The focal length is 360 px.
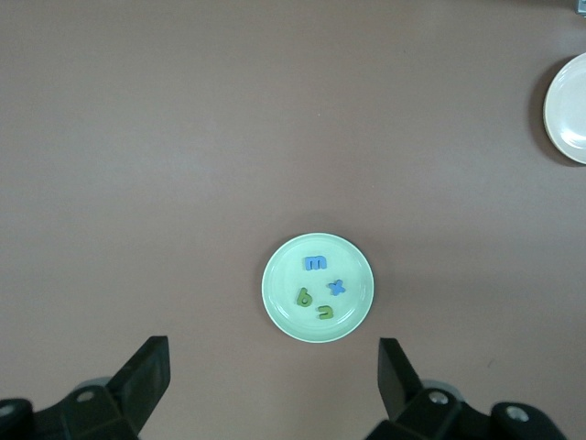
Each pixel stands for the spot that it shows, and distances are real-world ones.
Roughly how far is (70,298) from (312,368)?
1.537 ft

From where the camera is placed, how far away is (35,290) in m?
0.649

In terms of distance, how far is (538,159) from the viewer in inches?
25.36

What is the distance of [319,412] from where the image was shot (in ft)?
2.221

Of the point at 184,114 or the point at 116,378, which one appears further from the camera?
the point at 184,114

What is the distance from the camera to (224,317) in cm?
65.9

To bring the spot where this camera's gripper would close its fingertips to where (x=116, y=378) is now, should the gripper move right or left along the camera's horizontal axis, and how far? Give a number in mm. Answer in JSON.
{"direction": "left", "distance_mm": 49}

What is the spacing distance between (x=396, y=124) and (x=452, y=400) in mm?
593

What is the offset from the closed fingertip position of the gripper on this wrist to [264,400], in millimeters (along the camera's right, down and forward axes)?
(-50, 273, 509)

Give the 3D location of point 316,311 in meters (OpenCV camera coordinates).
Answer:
(0.038, 0.161, 0.655)

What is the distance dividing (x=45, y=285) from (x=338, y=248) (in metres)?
0.543

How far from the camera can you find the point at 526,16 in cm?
62.2

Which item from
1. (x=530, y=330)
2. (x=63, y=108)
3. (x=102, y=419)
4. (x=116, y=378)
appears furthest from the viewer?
(x=530, y=330)

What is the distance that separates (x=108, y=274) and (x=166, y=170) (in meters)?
0.221

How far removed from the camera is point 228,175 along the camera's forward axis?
63.7 cm

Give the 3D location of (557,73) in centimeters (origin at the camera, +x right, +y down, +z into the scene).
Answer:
(46.6, -26.8, 62.8)

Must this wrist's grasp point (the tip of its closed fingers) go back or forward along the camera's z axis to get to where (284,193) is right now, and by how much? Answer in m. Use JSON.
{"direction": "forward", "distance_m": 0.477}

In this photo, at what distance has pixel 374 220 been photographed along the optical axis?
25.51 inches

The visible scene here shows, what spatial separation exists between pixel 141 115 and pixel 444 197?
0.564m

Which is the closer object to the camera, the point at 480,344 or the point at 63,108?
the point at 63,108

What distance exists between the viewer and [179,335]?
660 millimetres

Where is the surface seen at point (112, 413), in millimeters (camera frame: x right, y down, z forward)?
(-50, 51, 95)

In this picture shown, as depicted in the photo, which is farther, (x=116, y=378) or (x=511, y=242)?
(x=511, y=242)

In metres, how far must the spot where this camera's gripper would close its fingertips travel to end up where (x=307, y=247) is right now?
0.482

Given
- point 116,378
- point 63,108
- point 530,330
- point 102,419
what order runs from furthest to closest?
point 530,330, point 63,108, point 116,378, point 102,419

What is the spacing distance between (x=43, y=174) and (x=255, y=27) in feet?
1.508

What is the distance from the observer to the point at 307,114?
2.066 ft
